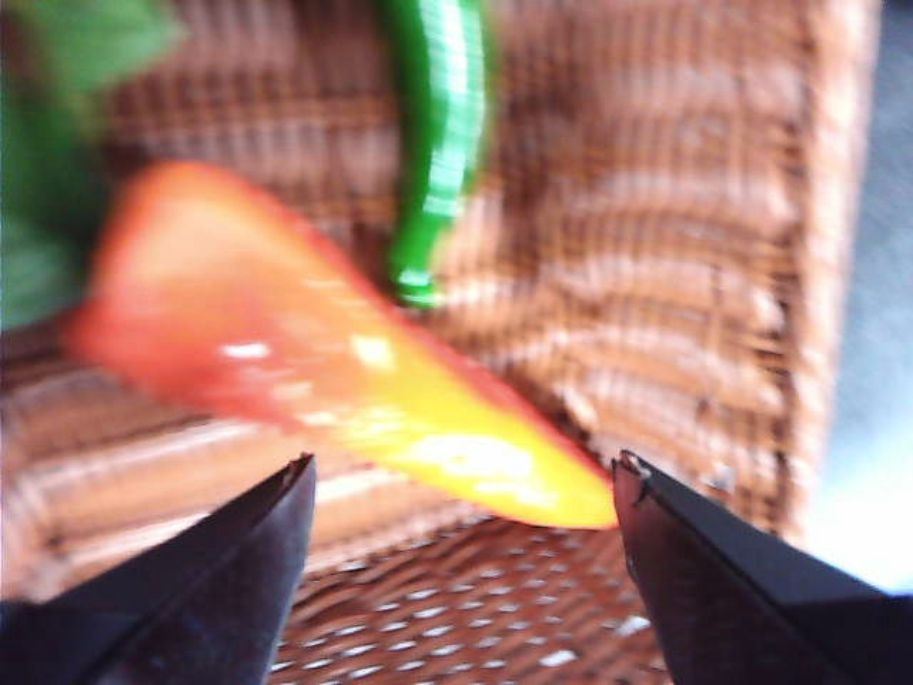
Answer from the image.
If detections are sorted by top-left-origin y in ascending order, which comes first, the green pepper seen at column 441, row 141 or the carrot seen at column 327, row 387?
Answer:
the green pepper
Once the picture is rotated 180 degrees, which would have the larger top-origin y pixel value, the carrot seen at column 327, row 387 or the green pepper seen at column 441, row 141?
Answer:
the green pepper
